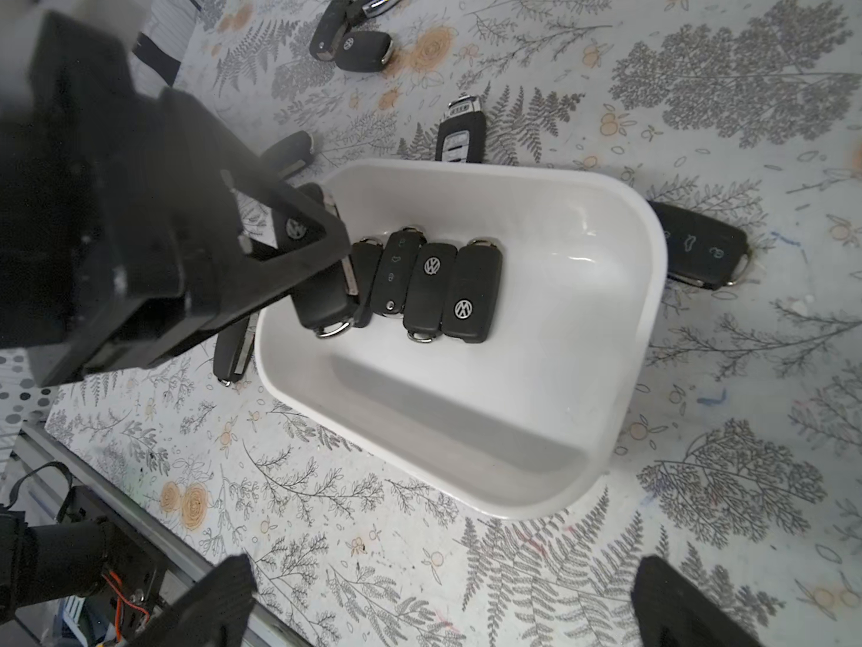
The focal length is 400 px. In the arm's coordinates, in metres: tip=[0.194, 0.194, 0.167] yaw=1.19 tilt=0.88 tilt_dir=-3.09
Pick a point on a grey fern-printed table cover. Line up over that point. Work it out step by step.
Grey fern-printed table cover: pixel (809, 472)
Spot straight below the gripper: (566, 529)
Error right in the image ≈ 0.114 m
Error up in the image ≈ 0.028 m
Image right, in the arm's axes = (cos(yaw), sin(yaw)) = (cos(1.19), sin(1.19)) = (0.372, 0.928)
Image up, in the arm's axes = (-sin(yaw), cos(yaw)) = (-0.928, 0.372)
Move = error right × image right + error up × image up = 0.114 × (0.372, 0.928) + 0.028 × (-0.928, 0.372) = (0.016, 0.116) m
Target = tip + move = (0.194, 0.194) + (0.016, 0.116) = (0.210, 0.310) m
Length of the move = √(0.016² + 0.116²) = 0.117 m
Lined up before the move (within 0.02 m)? 0.117 ≥ 0.02, so no
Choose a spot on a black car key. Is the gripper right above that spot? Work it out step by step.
Black car key: pixel (476, 273)
Spot straight below the gripper: (566, 529)
Error right in the image ≈ -0.041 m
Error up in the image ≈ 0.150 m
Image right, in the arm's axes = (cos(yaw), sin(yaw)) = (cos(1.19), sin(1.19)) = (0.372, 0.928)
Image up, in the arm's axes = (-sin(yaw), cos(yaw)) = (-0.928, 0.372)
Move = error right × image right + error up × image up = -0.041 × (0.372, 0.928) + 0.150 × (-0.928, 0.372) = (-0.154, 0.018) m
Target = tip + move = (0.194, 0.194) + (-0.154, 0.018) = (0.040, 0.212) m
Length of the move = √((-0.154)² + 0.018²) = 0.155 m
Lined up (within 0.02 m)? 0.155 ≥ 0.02, so no
